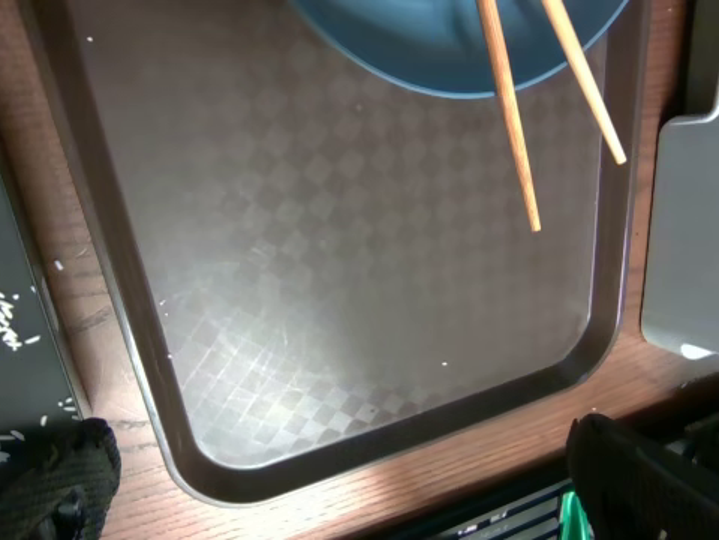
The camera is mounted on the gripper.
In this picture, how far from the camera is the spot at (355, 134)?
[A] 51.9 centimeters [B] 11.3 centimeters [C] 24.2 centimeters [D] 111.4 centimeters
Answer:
[C]
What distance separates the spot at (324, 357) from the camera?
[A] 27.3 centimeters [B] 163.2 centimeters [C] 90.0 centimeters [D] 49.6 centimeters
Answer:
[A]
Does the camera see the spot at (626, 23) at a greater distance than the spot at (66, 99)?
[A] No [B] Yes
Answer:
[B]
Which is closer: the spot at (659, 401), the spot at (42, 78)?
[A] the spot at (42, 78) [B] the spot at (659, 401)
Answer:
[A]
